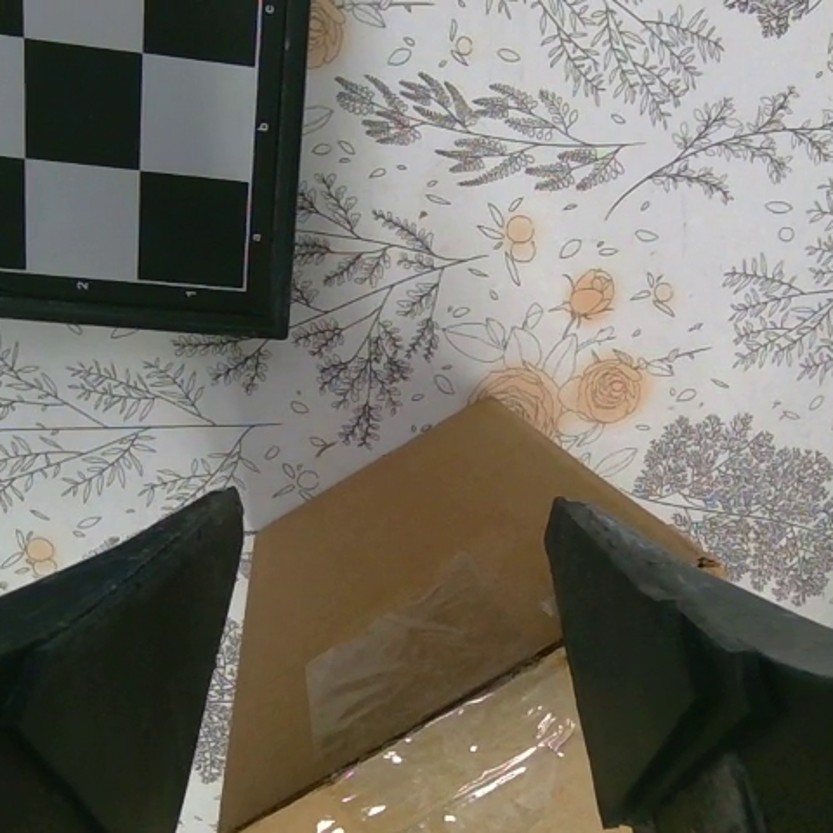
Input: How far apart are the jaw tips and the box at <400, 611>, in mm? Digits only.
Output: 40
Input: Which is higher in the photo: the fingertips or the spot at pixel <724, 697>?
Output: the fingertips
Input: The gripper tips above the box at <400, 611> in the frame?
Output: yes
